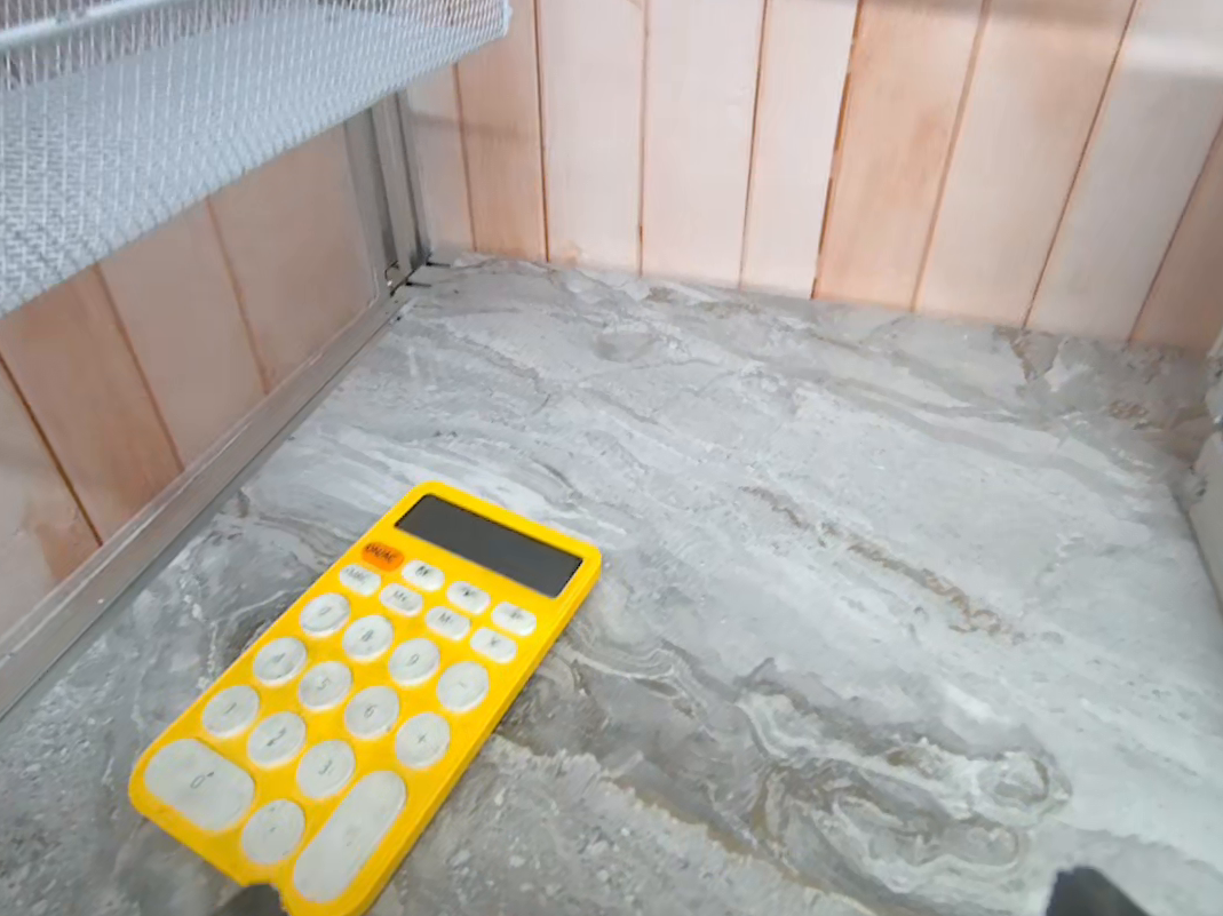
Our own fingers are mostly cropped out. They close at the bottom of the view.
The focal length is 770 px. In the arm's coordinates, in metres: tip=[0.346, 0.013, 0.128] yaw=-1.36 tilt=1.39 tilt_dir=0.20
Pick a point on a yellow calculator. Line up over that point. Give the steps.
Yellow calculator: at (304, 769)
Where the gripper would land: below the image
Gap right in the image ≈ -0.104 m
Gap up in the image ≈ 0.084 m
Image right, in the arm's axes = (cos(yaw), sin(yaw)) = (cos(-1.36), sin(-1.36)) = (0.209, -0.978)
Image up, in the arm's axes = (-sin(yaw), cos(yaw)) = (0.978, 0.209)
Move = gap right × image right + gap up × image up = -0.104 × (0.209, -0.978) + 0.084 × (0.978, 0.209) = (0.060, 0.119) m
Goal = tip + move = (0.346, 0.013) + (0.060, 0.119) = (0.406, 0.132) m
Length of the move = √(0.060² + 0.119²) = 0.133 m
Already lined up (within 0.02 m)? 0.133 ≥ 0.02, so no
